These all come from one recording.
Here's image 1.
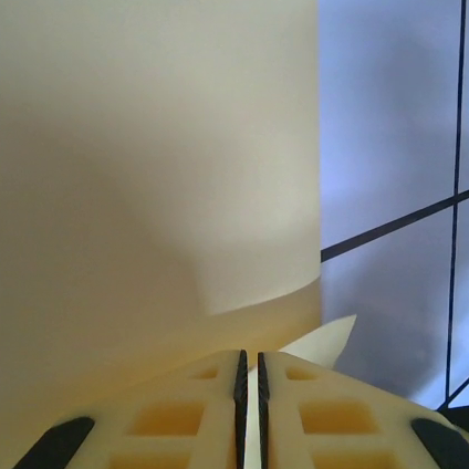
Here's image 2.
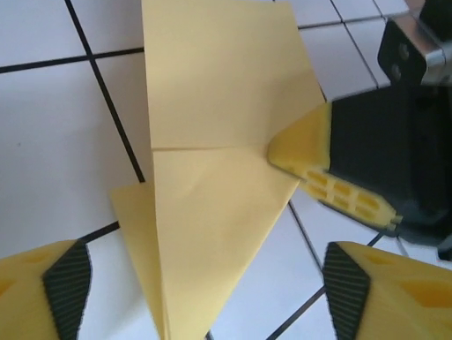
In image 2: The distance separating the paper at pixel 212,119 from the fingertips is 9.9 cm.
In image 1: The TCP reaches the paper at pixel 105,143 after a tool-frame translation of 2.9 cm to the left, 4.7 cm up and 1.2 cm forward.
